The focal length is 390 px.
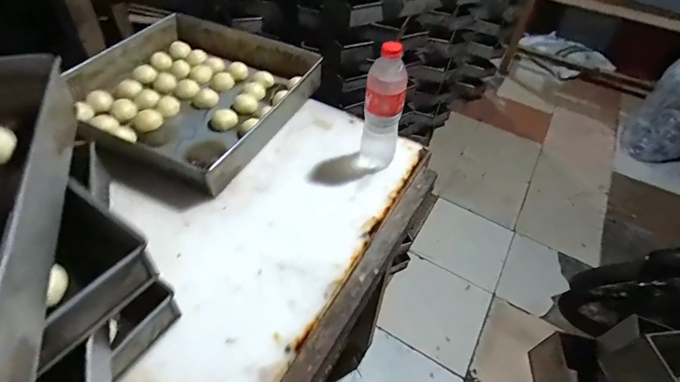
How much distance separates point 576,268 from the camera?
169.8cm

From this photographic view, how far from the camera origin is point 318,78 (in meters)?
0.852

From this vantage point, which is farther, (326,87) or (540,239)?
(540,239)

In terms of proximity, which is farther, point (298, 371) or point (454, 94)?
point (454, 94)

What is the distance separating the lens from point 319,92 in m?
1.593

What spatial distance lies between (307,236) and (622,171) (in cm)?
222.2

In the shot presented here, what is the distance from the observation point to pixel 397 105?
0.629 m

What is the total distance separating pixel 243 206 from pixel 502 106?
2.331m

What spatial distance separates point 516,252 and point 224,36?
1415 mm

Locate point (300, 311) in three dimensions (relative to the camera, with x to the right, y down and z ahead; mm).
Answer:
(-54, 164, 526)

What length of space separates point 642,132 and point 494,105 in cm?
80.5

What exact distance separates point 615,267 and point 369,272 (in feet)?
4.330

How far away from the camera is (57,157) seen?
382 mm

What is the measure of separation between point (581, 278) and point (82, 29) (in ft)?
6.665

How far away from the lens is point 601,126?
2.448m

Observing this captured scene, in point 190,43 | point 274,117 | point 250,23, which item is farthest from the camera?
point 250,23

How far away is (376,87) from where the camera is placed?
2.014 ft

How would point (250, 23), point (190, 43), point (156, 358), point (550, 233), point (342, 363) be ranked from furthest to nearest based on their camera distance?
1. point (550, 233)
2. point (250, 23)
3. point (342, 363)
4. point (190, 43)
5. point (156, 358)

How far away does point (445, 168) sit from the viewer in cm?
197.0

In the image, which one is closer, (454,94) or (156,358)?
(156,358)

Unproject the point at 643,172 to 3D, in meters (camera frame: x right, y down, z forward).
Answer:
(1.674, -0.104, 2.129)

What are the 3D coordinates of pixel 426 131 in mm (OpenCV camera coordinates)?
(476, -325, 2124)

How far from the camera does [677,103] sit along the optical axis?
1.973m
